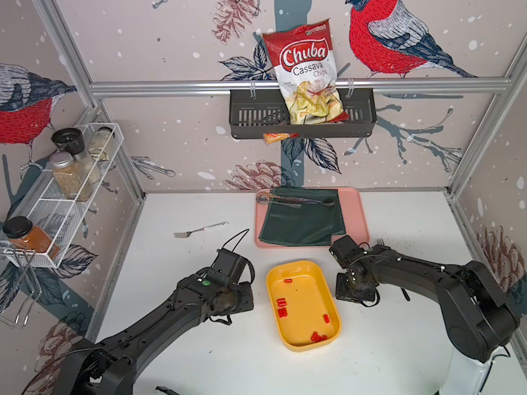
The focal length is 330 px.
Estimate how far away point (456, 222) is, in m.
1.15
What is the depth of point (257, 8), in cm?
83.0
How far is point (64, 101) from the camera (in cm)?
87.3
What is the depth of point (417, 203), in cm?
120.5
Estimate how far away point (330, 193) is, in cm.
122.2
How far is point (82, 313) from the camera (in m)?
0.94
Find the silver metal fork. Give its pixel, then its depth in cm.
(186, 234), 110.3 cm
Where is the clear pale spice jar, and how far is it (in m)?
(98, 140), 0.868 m
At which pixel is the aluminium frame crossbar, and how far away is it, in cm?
(98, 87), 94.3 cm
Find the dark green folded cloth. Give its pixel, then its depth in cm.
(294, 216), 115.3 cm
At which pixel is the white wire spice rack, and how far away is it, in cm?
(38, 237), 64.7 cm
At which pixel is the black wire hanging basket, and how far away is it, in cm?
(256, 116), 108.2 cm
